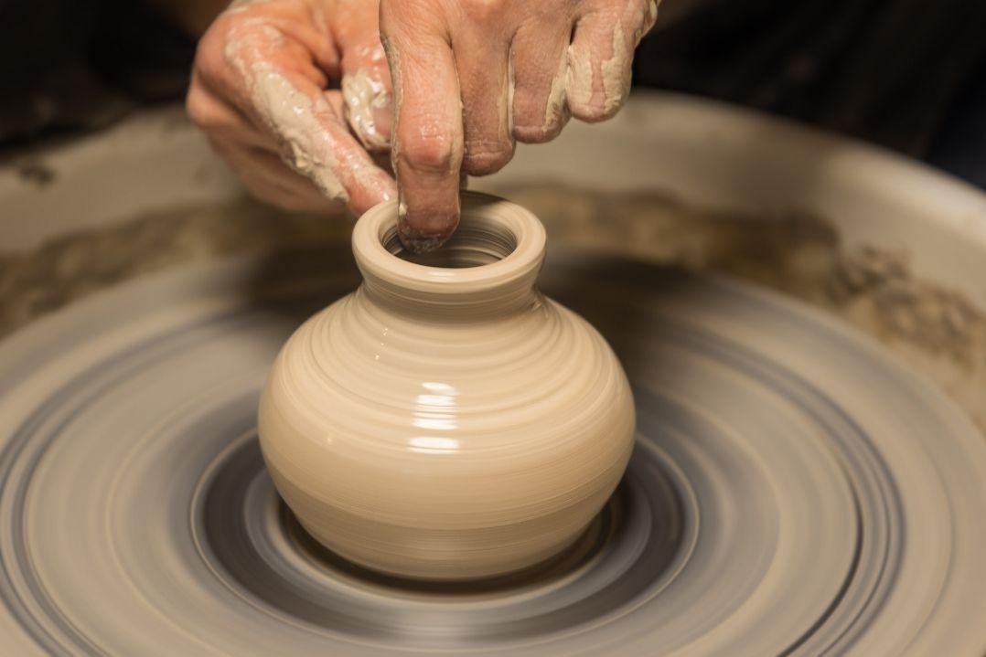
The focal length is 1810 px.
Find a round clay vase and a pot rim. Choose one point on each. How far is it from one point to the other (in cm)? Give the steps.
Round clay vase: at (445, 405), depth ≈ 53.0 cm
Pot rim: at (453, 276), depth ≈ 52.5 cm
Offset across the image ≈ 3.8 cm
Depth offset = 53.0 - 52.5 = 0.5 cm
Total distance = √(offset across the image² + depth offset²) = √(3.8² + 0.5²) = 3.8 cm
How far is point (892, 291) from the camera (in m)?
0.726
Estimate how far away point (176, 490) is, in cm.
60.6
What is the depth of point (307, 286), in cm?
73.5
